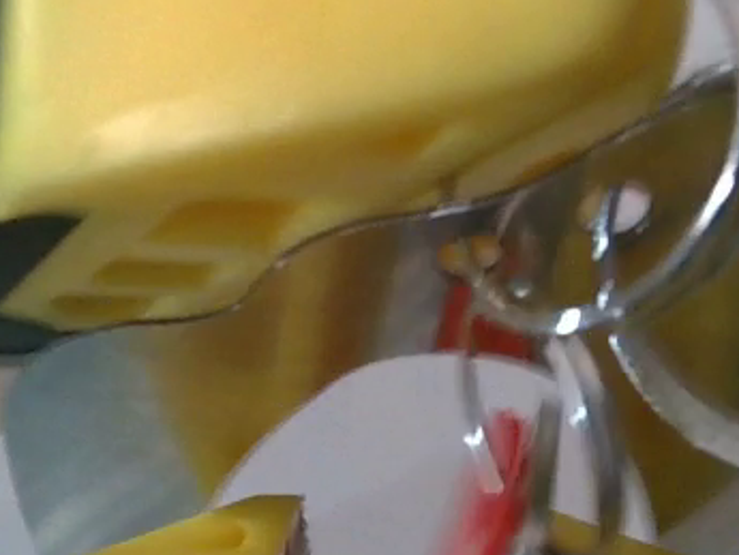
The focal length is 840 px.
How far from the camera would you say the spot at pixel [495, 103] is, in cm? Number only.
4.3
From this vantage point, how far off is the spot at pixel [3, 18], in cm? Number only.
4.9
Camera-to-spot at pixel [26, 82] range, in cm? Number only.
4.8
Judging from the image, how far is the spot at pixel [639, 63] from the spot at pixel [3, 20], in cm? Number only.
3.6
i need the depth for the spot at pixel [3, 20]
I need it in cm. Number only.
4.9
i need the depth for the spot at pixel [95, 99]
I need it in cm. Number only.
4.6
